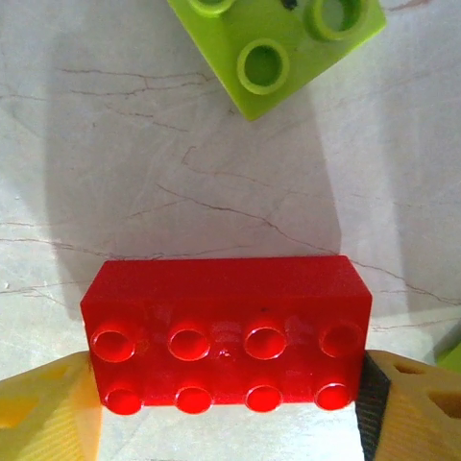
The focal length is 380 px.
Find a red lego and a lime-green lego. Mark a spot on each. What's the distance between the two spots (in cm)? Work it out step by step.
Red lego: pixel (260, 333), depth ≈ 8.0 cm
Lime-green lego: pixel (264, 47), depth ≈ 6.8 cm
Gap in the image plane ≈ 5.5 cm
Depth gap = 8.0 − 6.8 = 1.2 cm
Total distance = √(gap in the image plane² + depth gap²) = √(5.5² + 1.2²) = 5.6 cm
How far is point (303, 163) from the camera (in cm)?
8.9
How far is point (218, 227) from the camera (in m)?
0.095
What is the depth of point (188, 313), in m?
0.080
